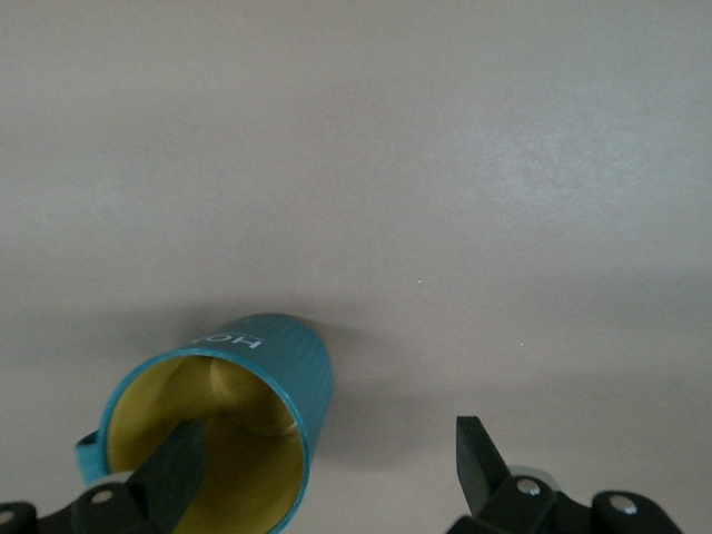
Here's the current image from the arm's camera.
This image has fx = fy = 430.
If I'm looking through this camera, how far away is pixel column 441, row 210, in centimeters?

24.0 cm

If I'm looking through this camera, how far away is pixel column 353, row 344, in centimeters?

24.7 cm

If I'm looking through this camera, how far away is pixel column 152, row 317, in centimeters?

25.2 cm

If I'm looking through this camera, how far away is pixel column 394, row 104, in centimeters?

23.8 cm

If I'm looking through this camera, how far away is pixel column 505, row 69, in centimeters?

23.3 cm

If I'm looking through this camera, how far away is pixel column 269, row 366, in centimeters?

16.4 cm

